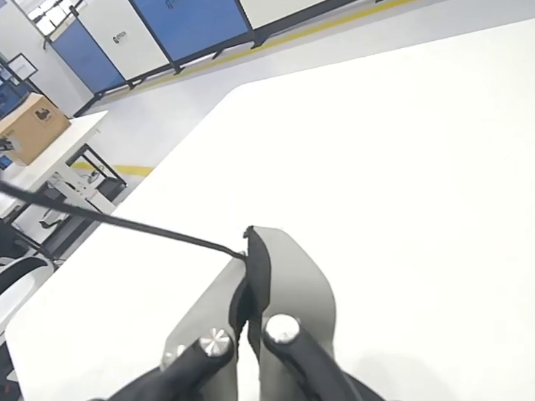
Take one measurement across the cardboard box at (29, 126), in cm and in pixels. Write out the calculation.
Actual size ≈ 27.7 cm
Endpoints: (12, 143), (53, 104)
Size in pixels = sqrt((53 - 12)^2 + (143 - 104)^2) = 57 px
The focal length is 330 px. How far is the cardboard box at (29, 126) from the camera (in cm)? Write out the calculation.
Depth = focal length * actual size / size in pixels = 330 * 27.7 / 57 = 160.4 cm
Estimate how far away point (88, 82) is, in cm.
417.6
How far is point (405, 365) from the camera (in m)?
0.189
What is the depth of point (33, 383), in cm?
35.5
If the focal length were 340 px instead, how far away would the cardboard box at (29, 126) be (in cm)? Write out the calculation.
Depth = focal length * actual size / size in pixels = 340 * 27.7 / 57 = 165.2 cm
